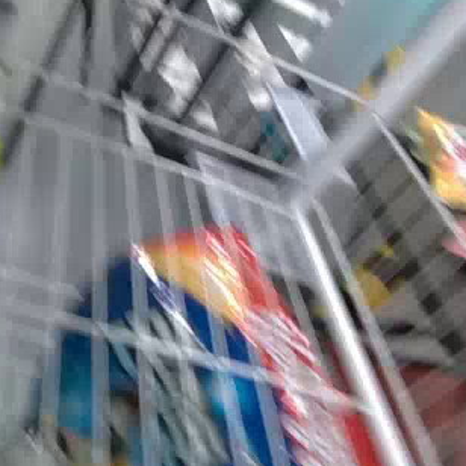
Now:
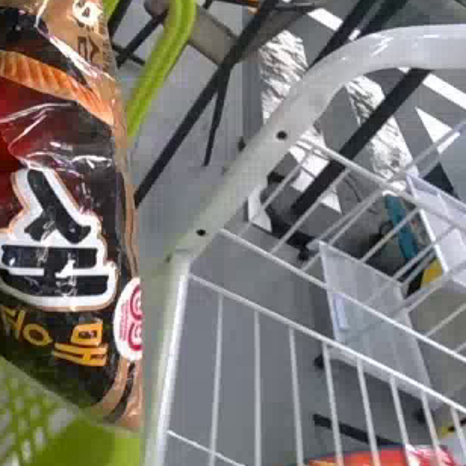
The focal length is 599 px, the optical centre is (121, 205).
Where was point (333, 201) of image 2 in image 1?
[207, 119]
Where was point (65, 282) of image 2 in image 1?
out of view
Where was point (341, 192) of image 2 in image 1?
[214, 110]
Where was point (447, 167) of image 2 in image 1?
[304, 73]
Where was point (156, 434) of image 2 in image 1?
out of view
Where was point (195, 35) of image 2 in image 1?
out of view
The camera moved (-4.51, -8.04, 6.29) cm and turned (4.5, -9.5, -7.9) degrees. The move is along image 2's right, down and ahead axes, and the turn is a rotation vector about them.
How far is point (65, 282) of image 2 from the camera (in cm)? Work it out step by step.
Same point in image 1: out of view, so can't triangulate
Depth ≈ 16.6 cm
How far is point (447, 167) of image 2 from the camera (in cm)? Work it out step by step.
Same point in image 1: (304, 73)
Lens distortion: small
With the camera's turn undone = (304, 73) rotated by (-4.5, 9.5, 7.9) degrees = (431, 149)
Disparity in y = 149 - 167 = -18 px
Pixels from centre = 149 - 205 = -56 px
Depth = (focal length · move down - pixels from centre · move ahead) / disparity = (599 · (-8.04) - (-56) · 6.29) / (-18) = (-4815.96 - (-352.24)) / (-18) = -4463.72 / (-18) = 248.0 cm
